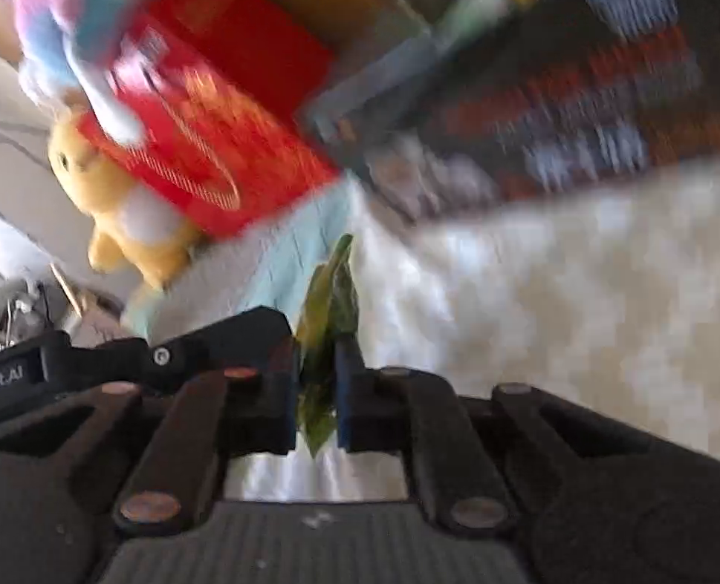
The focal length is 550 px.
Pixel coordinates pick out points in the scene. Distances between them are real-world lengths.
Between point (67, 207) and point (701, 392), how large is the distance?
33.93 inches

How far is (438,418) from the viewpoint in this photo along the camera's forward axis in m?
0.083

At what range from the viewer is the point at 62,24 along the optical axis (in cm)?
30.9

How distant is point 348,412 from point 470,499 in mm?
34

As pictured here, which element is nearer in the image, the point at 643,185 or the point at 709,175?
the point at 709,175

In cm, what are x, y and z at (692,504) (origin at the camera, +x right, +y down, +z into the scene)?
(4.1, 2.7, 5.5)

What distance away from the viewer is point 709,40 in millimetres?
131

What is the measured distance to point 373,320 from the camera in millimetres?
276

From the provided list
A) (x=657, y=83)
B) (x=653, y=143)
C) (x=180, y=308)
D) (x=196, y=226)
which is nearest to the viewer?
(x=657, y=83)

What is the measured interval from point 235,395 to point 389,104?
6.82 inches

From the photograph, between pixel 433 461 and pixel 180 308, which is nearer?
pixel 433 461

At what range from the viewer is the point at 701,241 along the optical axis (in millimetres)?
155

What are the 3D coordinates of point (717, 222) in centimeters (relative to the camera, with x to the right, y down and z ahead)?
(11.6, -1.8, 15.2)

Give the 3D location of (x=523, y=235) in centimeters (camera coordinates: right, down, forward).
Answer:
(6.9, -2.3, 22.8)

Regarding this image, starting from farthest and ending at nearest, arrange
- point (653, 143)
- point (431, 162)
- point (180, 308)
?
point (180, 308) → point (431, 162) → point (653, 143)

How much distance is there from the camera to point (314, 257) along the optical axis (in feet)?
1.213

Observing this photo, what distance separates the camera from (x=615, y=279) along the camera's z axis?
17.8 cm

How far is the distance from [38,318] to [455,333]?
31.16 inches

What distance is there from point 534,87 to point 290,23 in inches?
11.19

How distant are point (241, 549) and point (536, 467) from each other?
0.040 meters

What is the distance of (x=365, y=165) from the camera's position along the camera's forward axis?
273 mm

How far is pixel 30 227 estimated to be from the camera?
0.737 m

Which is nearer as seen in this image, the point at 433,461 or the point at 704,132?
the point at 433,461
